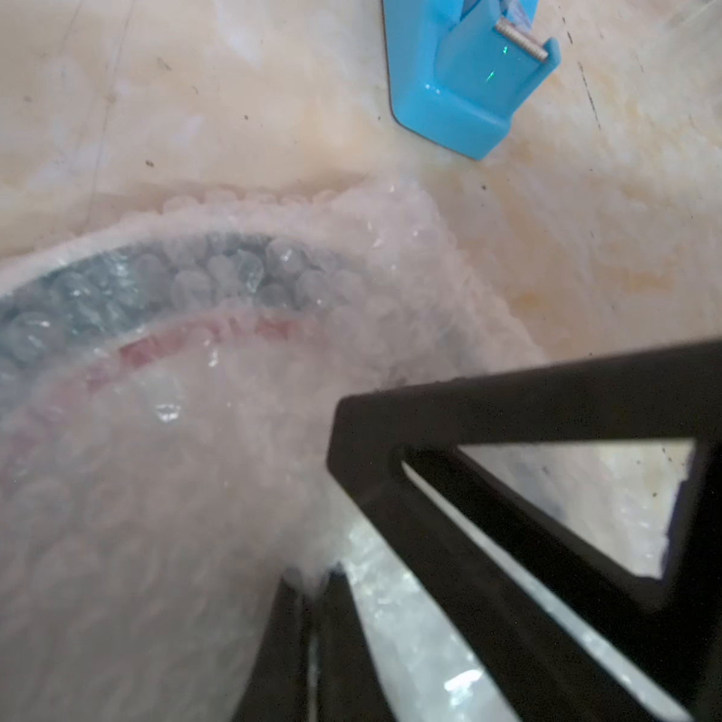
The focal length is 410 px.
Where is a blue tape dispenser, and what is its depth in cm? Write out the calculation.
Location: (470, 80)
Edges: (388, 80), (545, 80)
Apparent size = 545 - 388 = 157 px
Physical size ≈ 5.7 cm
Depth = focal length · physical size / apparent size = 410 · 5.7 / 157 = 14.9 cm
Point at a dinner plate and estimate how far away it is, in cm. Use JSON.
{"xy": [100, 294], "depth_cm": 9.2}
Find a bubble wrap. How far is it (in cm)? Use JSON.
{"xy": [100, 531], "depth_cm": 8.6}
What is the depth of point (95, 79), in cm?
11.0
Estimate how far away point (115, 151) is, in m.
0.108
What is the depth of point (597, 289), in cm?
19.7
